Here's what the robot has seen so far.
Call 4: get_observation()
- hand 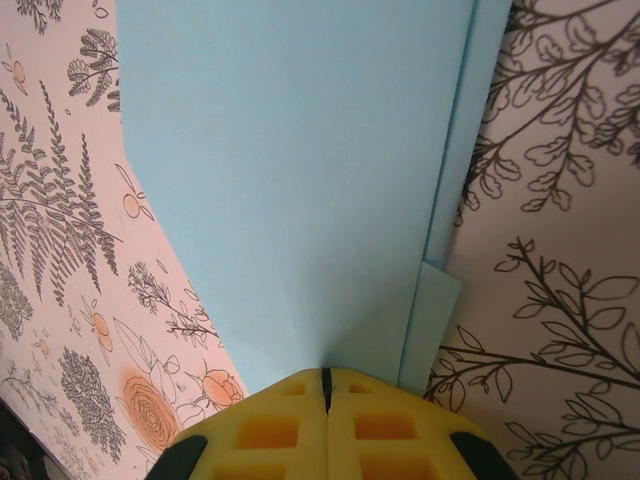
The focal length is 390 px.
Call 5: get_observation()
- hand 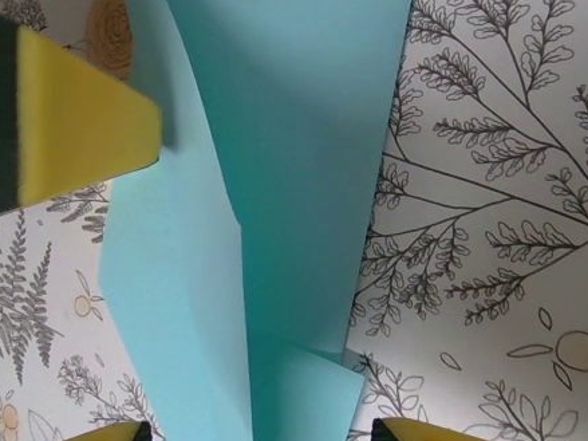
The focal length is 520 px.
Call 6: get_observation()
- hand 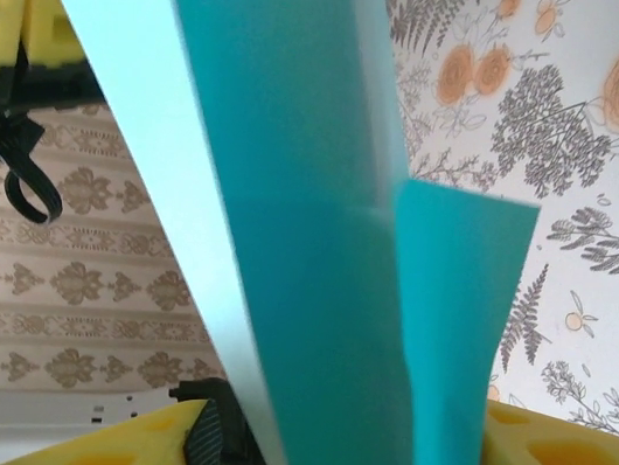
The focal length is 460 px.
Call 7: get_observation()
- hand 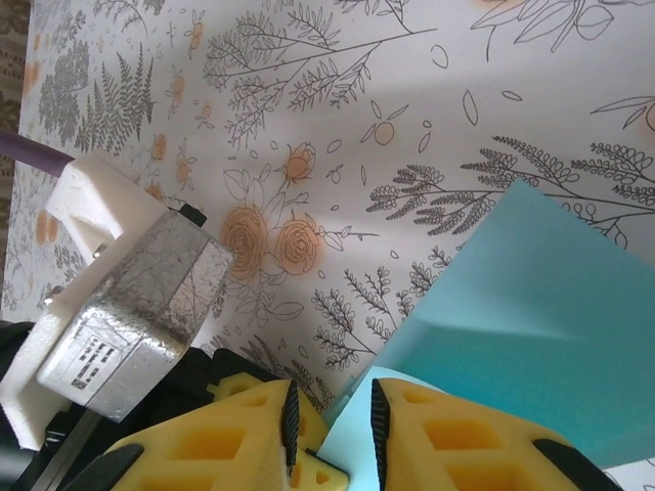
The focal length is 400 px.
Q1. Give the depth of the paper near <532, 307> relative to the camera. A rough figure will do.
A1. 119 mm.

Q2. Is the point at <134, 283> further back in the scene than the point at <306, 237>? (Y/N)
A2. N.

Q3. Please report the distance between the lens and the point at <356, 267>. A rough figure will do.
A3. 166 mm.

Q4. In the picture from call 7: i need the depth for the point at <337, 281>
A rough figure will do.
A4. 172 mm.

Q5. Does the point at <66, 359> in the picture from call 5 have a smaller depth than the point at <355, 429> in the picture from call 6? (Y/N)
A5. N.

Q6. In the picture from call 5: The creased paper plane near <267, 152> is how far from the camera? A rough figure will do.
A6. 155 mm.

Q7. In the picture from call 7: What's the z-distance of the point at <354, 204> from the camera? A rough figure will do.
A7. 168 mm.

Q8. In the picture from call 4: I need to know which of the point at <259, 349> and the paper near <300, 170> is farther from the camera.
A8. The point at <259, 349>.

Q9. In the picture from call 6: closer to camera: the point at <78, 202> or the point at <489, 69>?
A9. The point at <489, 69>.

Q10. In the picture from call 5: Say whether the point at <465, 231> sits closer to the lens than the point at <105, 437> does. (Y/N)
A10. N.

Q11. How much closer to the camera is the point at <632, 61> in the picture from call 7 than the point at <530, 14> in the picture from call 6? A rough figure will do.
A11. 139 mm.

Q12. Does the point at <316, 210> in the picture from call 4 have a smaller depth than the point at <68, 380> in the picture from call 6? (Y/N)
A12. Y.

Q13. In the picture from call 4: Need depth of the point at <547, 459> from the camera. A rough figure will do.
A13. 69 mm.

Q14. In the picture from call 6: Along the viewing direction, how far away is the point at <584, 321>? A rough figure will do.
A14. 193 mm.

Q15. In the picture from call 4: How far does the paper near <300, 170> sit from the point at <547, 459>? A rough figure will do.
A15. 71 mm.

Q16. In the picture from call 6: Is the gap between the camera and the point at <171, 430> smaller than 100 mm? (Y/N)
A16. Y.

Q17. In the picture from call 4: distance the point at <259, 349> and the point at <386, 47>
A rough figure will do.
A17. 78 mm.

